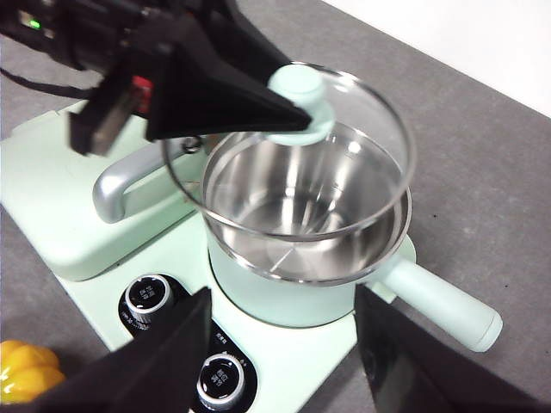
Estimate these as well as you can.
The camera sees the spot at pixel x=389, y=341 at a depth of 0.090 metres.
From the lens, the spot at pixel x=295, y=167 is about 0.340 metres away.
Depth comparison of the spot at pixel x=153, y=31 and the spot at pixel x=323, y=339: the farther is the spot at pixel x=323, y=339.
